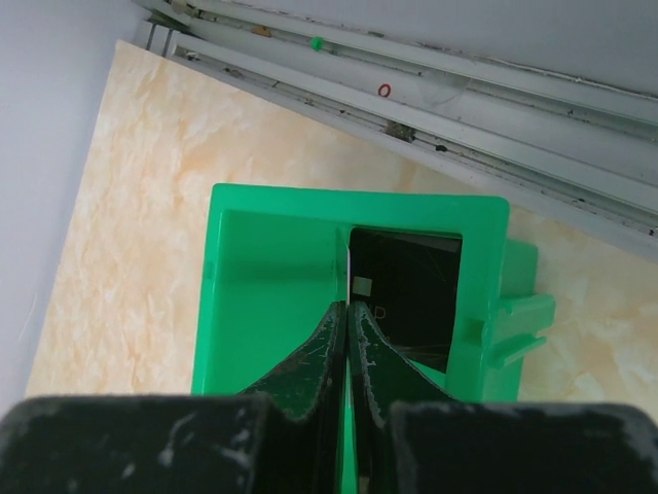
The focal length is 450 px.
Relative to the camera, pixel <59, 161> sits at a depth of 427 mm.
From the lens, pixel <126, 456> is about 32 mm away.
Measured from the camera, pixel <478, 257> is 113 mm away.
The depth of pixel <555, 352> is 169 mm.
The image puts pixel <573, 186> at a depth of 188 mm.
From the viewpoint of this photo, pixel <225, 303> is 181 mm away.
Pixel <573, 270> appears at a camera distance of 167 mm.
